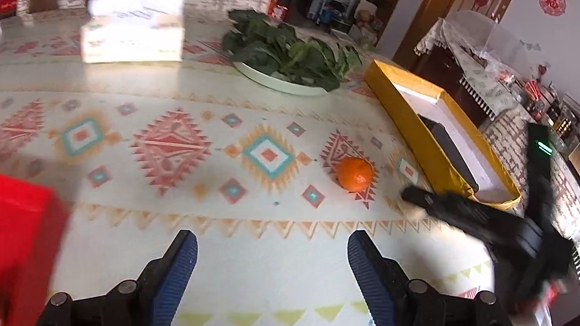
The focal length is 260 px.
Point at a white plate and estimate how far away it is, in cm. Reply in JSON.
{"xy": [274, 81], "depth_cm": 31.2}
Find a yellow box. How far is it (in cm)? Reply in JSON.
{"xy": [439, 129], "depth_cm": 38.8}
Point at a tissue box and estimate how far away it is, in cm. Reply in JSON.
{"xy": [133, 24], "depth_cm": 25.3}
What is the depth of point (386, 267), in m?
0.082
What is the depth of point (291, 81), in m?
0.313
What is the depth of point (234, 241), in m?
0.178
